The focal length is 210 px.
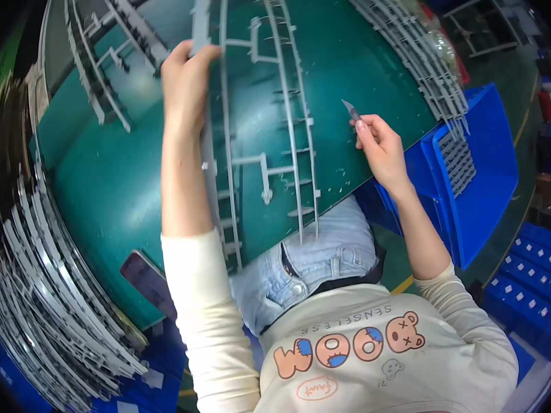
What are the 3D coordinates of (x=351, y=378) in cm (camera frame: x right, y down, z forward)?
(6.5, 15.0, 13.0)

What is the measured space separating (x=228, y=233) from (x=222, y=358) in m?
0.18

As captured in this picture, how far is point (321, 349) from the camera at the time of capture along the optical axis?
166 mm

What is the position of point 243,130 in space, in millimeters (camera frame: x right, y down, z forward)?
(-51, -120, 317)

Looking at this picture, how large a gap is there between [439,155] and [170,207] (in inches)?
18.68

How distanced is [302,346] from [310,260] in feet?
0.53

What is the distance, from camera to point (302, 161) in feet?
1.08

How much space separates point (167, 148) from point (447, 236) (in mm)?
628

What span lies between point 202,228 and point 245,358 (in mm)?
156

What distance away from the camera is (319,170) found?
0.34 m

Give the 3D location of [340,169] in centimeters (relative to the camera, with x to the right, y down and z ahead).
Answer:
(10.7, -6.2, 33.6)

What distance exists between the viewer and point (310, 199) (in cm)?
34.0

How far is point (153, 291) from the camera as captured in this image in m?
0.33

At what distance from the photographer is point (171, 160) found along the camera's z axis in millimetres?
184

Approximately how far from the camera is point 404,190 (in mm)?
254

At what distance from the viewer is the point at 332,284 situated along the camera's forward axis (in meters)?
0.30

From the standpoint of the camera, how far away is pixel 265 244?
0.35 m
